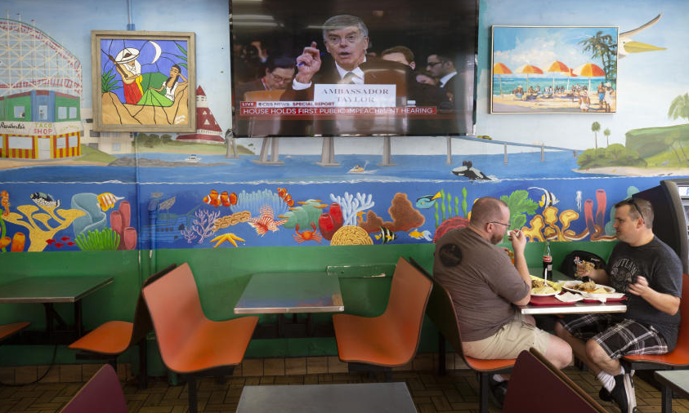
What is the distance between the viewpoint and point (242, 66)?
3.32 meters

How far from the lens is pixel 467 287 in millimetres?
2748

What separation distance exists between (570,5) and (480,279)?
2.45 meters

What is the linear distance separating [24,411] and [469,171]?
12.3ft

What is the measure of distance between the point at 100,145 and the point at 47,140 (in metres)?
0.40

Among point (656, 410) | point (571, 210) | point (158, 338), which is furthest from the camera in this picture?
point (571, 210)

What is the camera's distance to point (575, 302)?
2748 mm

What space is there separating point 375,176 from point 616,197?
6.67 ft

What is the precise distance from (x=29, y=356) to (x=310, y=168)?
2693 millimetres

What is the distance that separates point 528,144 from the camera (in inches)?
144

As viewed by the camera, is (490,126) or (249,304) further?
(490,126)

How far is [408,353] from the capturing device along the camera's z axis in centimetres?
271

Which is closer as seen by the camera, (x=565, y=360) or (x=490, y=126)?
(x=565, y=360)

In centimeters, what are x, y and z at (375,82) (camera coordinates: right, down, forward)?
(24, -95, 340)

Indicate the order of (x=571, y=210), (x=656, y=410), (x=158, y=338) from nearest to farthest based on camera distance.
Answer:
(x=158, y=338) → (x=656, y=410) → (x=571, y=210)

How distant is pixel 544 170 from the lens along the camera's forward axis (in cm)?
366

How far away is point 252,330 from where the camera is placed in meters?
3.17

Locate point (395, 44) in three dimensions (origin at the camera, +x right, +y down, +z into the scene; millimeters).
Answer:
(383, -1230, 3369)

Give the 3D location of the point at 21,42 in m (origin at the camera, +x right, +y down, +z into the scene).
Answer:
(-2.47, -1.25, 3.35)

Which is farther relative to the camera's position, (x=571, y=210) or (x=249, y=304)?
(x=571, y=210)

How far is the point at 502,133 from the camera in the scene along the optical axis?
3.64m

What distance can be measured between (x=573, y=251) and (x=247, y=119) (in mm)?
2809

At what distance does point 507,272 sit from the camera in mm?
2679
